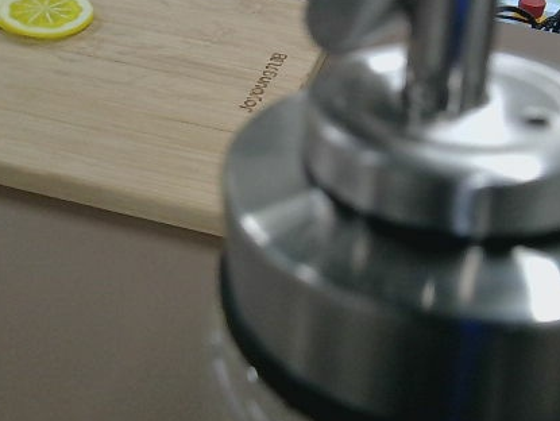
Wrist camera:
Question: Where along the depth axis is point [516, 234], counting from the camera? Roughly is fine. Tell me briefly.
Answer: The estimated depth of point [516, 234] from the camera is 8 inches.

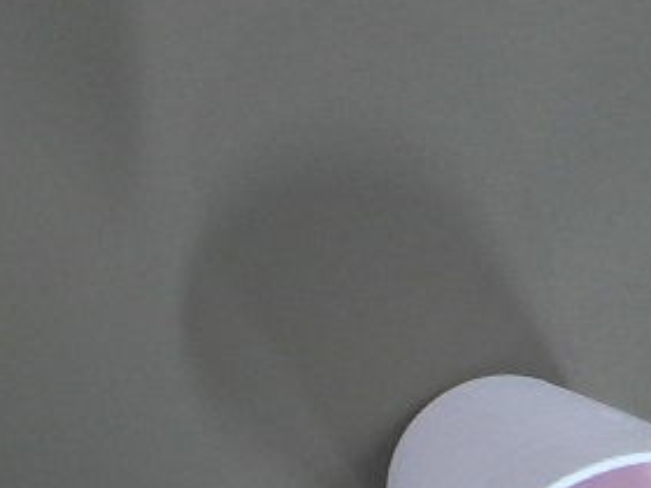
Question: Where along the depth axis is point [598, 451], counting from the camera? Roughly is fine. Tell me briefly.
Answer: The estimated depth of point [598, 451] from the camera is 8 inches.

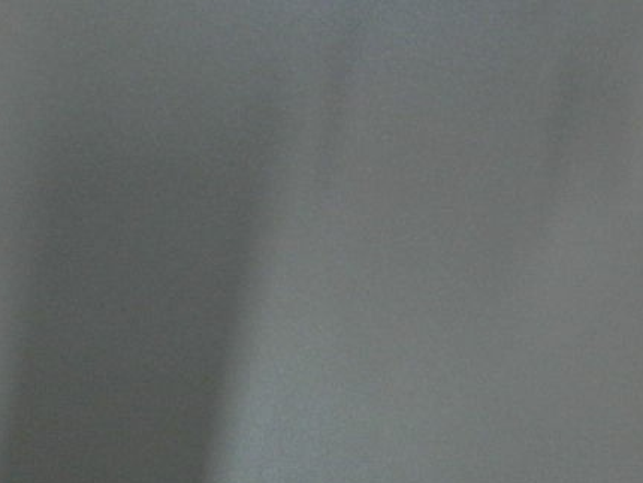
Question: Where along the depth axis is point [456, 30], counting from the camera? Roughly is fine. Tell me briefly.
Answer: The estimated depth of point [456, 30] from the camera is 12 inches.

